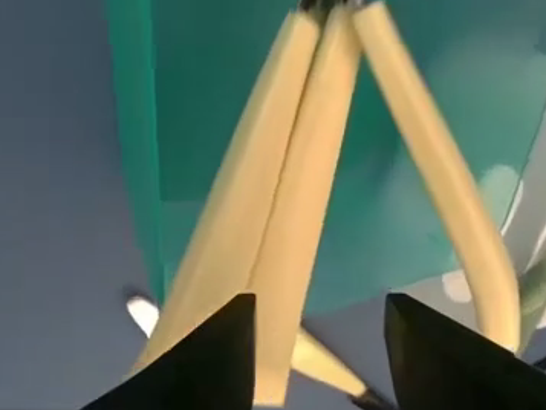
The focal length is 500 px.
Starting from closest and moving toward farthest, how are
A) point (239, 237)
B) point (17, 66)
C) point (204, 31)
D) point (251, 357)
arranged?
point (251, 357), point (239, 237), point (17, 66), point (204, 31)

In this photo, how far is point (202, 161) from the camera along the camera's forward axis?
0.189 meters

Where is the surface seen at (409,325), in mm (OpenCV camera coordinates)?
(25, 22, 89)

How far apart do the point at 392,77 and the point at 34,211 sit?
0.125m

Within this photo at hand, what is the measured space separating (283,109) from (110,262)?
0.106 meters

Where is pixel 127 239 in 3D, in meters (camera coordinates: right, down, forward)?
(-0.056, 0.013, 0.191)

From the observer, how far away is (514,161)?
171 mm

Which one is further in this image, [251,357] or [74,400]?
[74,400]

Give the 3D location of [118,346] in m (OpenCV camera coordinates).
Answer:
(-0.068, 0.063, 0.215)

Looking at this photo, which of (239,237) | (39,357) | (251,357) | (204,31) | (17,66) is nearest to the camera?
(251,357)

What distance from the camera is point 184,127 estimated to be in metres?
0.180

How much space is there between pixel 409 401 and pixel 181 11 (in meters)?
0.132

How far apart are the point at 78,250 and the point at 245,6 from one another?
0.106 meters

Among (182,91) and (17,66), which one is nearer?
(17,66)

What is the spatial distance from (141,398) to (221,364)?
0.014m

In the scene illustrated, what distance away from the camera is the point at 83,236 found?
0.182 metres

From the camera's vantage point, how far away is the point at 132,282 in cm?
20.2

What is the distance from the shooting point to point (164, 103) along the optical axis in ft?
0.566

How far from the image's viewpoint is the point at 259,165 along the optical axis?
0.119 metres

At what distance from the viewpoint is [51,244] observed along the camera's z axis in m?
0.178

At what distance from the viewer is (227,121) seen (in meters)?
0.185

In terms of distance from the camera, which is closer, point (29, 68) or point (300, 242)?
point (300, 242)

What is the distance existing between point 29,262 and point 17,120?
0.176 ft
